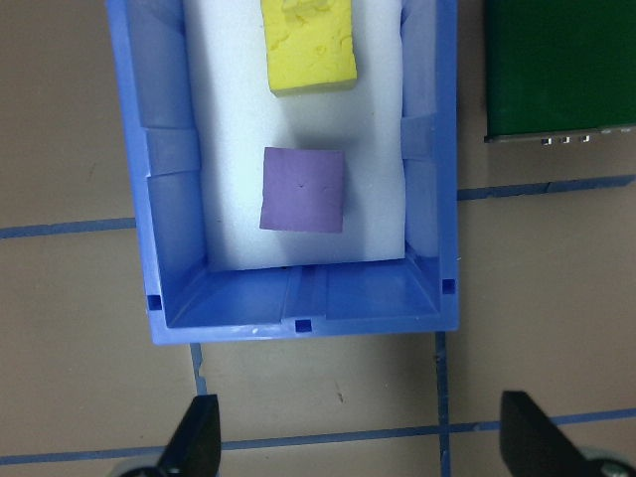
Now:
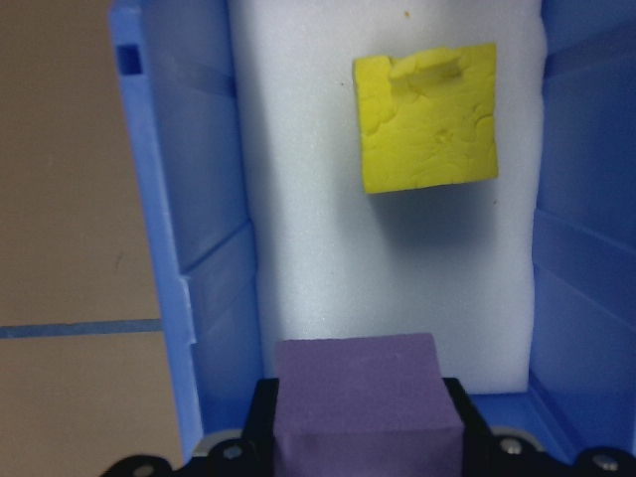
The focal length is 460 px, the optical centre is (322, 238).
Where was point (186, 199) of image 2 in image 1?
[146, 81]
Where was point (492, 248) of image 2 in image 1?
[373, 149]
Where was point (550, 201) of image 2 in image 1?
[407, 108]
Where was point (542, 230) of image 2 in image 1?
[404, 131]
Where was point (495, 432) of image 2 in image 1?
on the gripper
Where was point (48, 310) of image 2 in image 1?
[32, 213]
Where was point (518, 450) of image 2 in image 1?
on the gripper
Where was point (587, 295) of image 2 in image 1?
[420, 158]
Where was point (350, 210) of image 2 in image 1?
[270, 120]
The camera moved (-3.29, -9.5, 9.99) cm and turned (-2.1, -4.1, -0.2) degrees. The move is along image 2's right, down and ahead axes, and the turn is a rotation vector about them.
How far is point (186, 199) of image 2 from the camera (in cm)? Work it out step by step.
In image 1: (146, 81)
Lens distortion: small
With the camera's turn undone = (146, 81) rotated by (2.1, 4.1, 0.2) degrees = (181, 65)
Disparity in y = 65 - 199 = -134 px
Pixels from centre = 65 - 238 = -173 px
Depth = (focal length * move down - pixels from centre * move ahead) / disparity = (460 * (-9.5) - (-173) * 9.99) / (-134) = (-4370 - (-1728.27)) / (-134) = -2641.73 / (-134) = 19.7 cm
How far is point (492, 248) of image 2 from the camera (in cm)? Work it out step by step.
In image 1: (373, 149)
Lens distortion: small
With the camera's turn undone = (373, 149) rotated by (2.1, 4.1, 0.2) degrees = (408, 131)
Disparity in y = 131 - 248 = -117 px
Pixels from centre = 131 - 238 = -107 px
Depth = (focal length * move down - pixels from centre * move ahead) / disparity = (460 * (-9.5) - (-107) * 9.99) / (-117) = (-4370 - (-1068.93)) / (-117) = -3301.07 / (-117) = 28.2 cm
